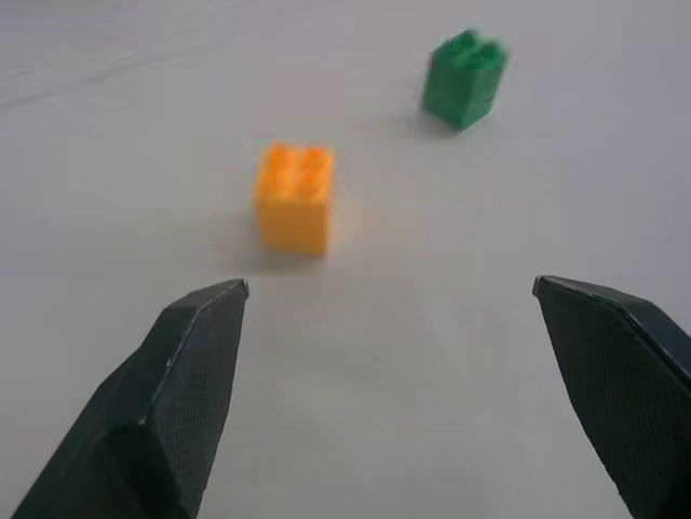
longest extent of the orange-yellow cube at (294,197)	4.5 cm.
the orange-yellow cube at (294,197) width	2.9 cm.
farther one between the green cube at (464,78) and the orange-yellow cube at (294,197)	The green cube.
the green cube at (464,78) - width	3.9 cm.
